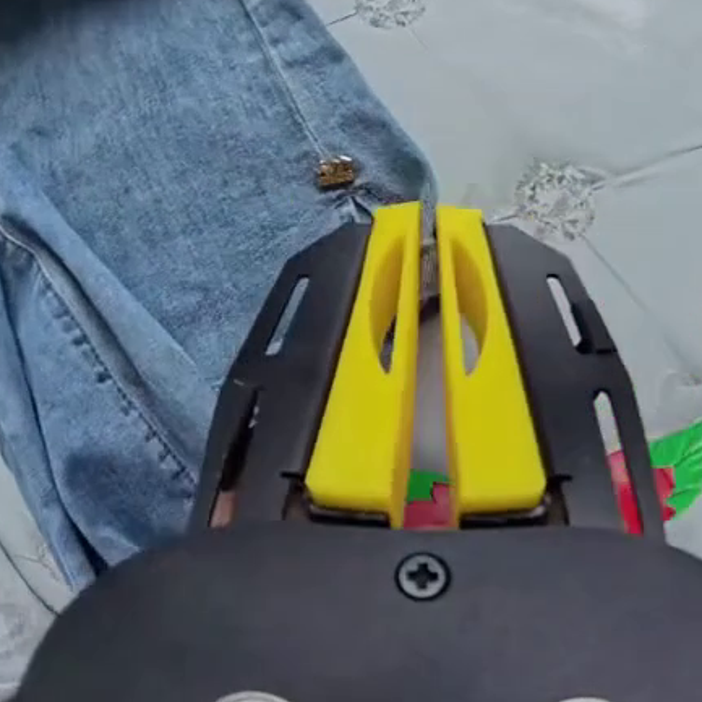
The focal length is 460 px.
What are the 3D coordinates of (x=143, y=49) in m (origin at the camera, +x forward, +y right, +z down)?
(0.176, -0.106, -0.136)

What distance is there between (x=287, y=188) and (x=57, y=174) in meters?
0.123

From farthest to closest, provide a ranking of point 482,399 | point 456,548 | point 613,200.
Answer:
point 613,200
point 482,399
point 456,548

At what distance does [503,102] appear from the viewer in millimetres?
153

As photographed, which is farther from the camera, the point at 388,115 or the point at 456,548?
the point at 388,115

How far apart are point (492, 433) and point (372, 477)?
0.020 meters

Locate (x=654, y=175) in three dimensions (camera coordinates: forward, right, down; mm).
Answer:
(145, 120, -64)

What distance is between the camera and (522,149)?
154 millimetres

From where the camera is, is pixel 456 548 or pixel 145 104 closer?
pixel 456 548

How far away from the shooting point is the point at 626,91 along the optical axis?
0.141 metres

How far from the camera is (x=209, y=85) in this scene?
0.173 meters

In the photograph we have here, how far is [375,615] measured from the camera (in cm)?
5.1

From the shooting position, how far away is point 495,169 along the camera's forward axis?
15.8 centimetres

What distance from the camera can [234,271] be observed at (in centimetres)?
18.0

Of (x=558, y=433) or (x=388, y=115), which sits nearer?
(x=558, y=433)

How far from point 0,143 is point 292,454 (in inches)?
9.72

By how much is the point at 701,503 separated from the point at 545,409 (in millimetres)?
160

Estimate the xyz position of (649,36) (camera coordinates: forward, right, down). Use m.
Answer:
(0.134, 0.128, -0.128)

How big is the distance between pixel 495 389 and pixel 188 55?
7.74 inches

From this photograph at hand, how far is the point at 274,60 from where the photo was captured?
16.7 cm

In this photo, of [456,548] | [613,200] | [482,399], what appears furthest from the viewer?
[613,200]

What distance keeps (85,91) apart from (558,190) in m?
0.228

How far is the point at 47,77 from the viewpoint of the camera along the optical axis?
0.186 m
